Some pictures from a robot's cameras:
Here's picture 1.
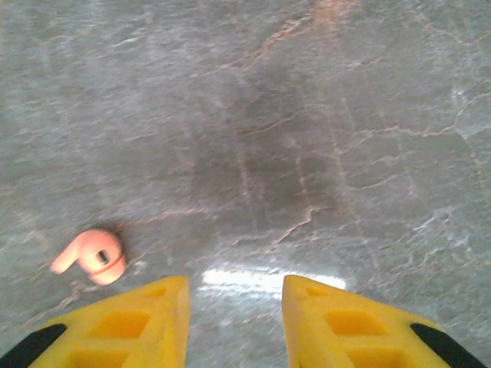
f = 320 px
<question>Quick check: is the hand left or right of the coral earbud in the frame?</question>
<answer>right</answer>
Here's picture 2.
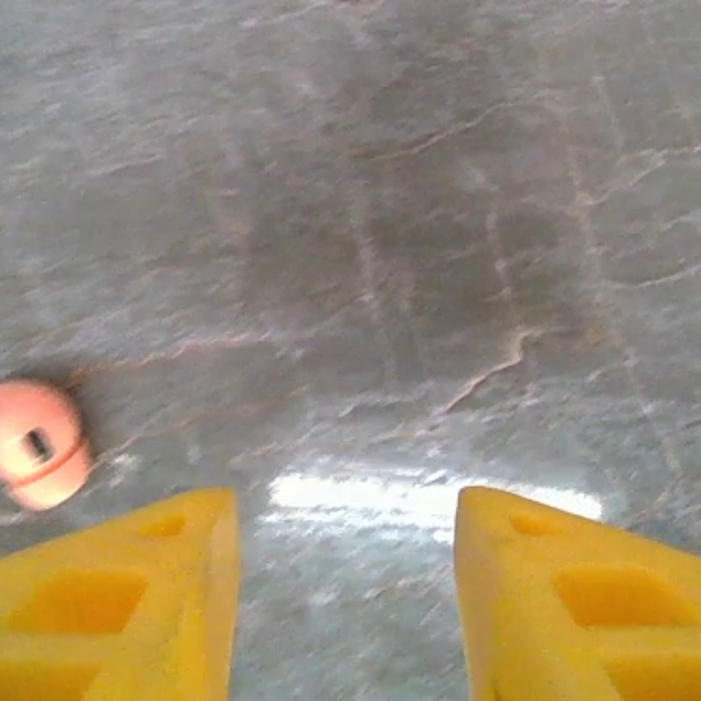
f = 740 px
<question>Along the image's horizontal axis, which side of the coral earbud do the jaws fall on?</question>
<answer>right</answer>
